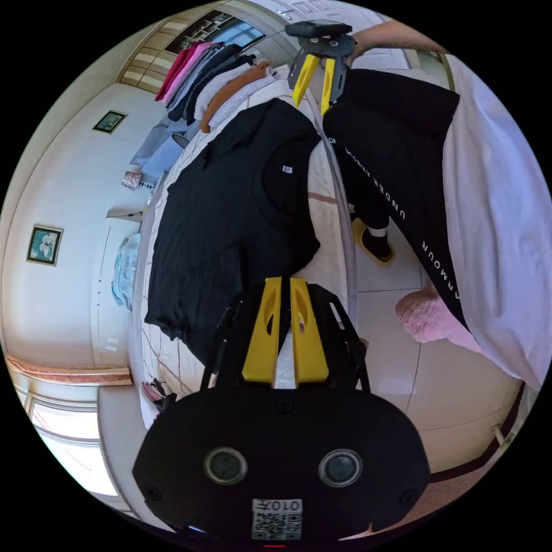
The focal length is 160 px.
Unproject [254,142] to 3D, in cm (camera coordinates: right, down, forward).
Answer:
(-4.8, -28.8, 25.7)

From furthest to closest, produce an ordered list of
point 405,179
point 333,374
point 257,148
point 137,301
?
point 137,301 → point 257,148 → point 405,179 → point 333,374

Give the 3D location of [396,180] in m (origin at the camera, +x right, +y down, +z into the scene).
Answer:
(0.185, -0.156, 0.179)

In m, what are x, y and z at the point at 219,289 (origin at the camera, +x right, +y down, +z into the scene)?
(-0.095, 0.013, 0.251)

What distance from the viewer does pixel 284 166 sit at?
0.724ft

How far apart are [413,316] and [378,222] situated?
300 mm

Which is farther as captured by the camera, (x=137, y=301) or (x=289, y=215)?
(x=137, y=301)

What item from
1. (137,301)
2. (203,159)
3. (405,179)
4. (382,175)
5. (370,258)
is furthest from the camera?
(137,301)

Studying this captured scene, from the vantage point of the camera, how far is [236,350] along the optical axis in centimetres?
7.1

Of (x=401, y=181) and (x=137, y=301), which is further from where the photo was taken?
(x=137, y=301)

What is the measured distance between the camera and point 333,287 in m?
0.21

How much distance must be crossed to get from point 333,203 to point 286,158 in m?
0.11

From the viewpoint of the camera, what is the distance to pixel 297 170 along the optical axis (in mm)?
218

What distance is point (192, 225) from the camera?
35.7 cm

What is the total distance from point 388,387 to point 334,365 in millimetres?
808

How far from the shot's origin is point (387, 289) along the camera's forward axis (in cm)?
61.5

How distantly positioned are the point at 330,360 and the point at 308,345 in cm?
1.3

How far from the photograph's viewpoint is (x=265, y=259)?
0.21 metres

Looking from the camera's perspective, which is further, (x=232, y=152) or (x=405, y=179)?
(x=232, y=152)

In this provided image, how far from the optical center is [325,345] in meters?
0.07

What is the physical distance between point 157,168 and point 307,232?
2.61 m

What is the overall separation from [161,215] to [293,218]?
2.801ft

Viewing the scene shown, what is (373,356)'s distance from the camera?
0.61 meters
